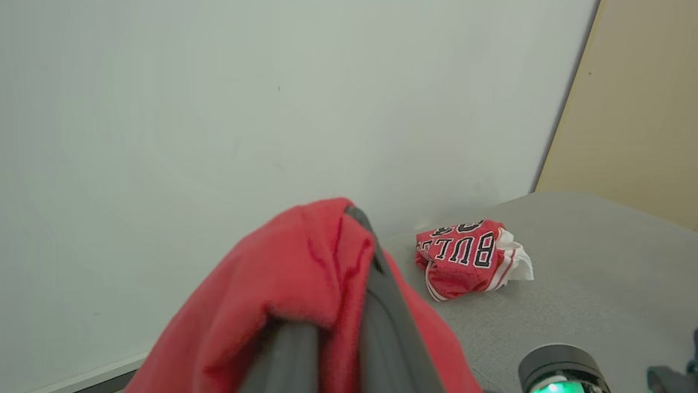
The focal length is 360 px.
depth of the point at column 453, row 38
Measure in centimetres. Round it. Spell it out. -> Ninety-three centimetres
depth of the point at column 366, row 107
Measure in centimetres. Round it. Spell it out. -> Eighty-four centimetres
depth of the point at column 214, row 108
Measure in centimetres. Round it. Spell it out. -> Sixty-one centimetres
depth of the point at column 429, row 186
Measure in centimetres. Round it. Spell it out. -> One hundred thirteen centimetres
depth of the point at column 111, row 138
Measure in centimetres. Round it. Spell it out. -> Fifty-two centimetres
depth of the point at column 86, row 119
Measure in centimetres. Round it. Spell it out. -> Forty-nine centimetres
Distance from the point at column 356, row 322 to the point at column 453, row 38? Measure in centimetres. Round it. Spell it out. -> One hundred centimetres
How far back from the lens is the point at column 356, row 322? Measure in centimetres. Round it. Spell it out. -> Seven centimetres
